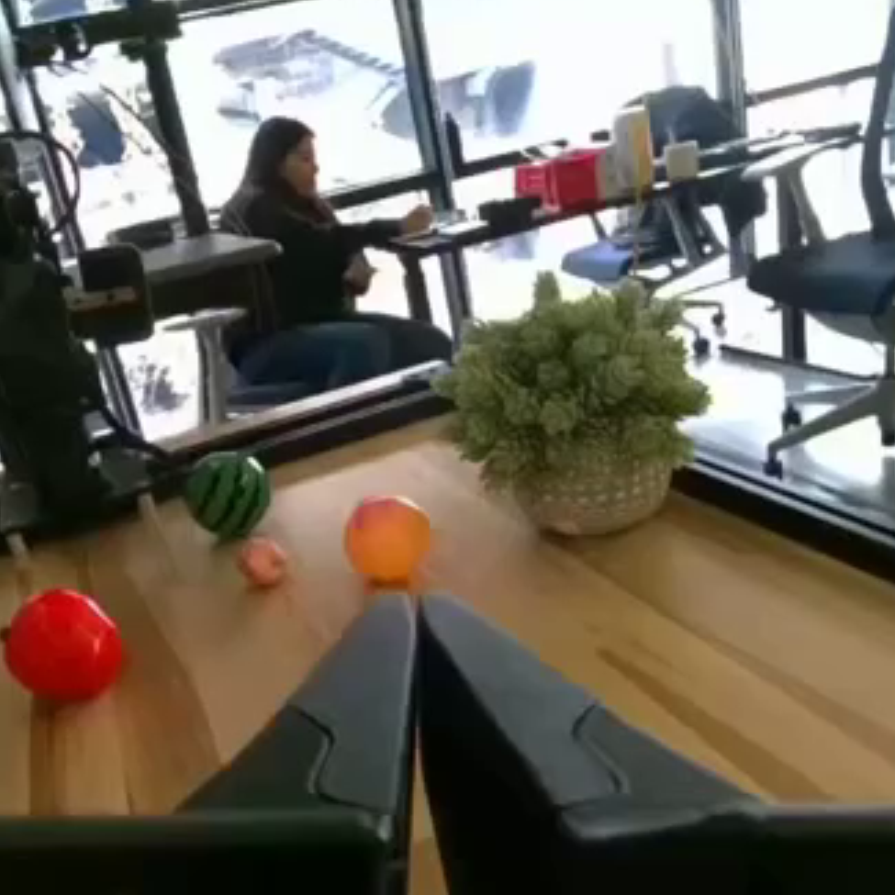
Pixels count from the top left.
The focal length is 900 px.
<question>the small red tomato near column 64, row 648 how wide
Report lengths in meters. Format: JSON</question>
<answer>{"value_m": 0.059}</answer>
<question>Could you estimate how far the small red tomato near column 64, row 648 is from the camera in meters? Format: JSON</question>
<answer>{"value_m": 0.460}</answer>
